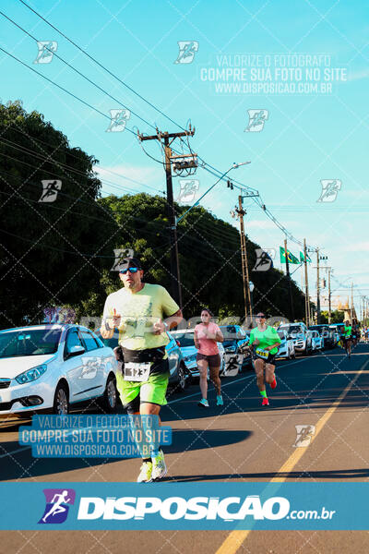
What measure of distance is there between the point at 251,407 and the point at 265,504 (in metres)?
7.30

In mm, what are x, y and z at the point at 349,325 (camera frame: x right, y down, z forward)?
(7664, 2254, 32969)

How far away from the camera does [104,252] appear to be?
85.9 ft

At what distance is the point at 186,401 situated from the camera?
15.0 meters

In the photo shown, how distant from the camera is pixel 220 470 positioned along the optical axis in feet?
23.9

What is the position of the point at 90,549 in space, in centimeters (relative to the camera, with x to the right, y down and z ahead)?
(-65, 190, 493)

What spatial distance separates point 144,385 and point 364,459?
266cm

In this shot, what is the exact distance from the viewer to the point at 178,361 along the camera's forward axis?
1678 centimetres

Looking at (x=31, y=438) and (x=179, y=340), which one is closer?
(x=31, y=438)

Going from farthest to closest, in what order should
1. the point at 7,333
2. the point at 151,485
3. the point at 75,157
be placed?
1. the point at 75,157
2. the point at 7,333
3. the point at 151,485

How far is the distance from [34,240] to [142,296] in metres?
16.3

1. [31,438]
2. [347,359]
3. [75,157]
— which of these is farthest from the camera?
[347,359]

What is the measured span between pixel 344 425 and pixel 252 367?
19314 mm

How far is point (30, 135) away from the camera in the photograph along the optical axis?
77.8 feet

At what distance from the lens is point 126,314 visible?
6984 mm

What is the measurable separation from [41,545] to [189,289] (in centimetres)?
4165

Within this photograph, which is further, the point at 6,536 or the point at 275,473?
the point at 275,473

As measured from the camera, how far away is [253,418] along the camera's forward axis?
11.5 m

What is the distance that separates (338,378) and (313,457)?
40.5 feet

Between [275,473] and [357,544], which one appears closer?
[357,544]

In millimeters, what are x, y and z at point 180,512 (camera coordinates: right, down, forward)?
(-34, 1905, 5727)

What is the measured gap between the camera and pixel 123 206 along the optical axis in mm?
45500

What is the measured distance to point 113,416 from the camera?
487 inches
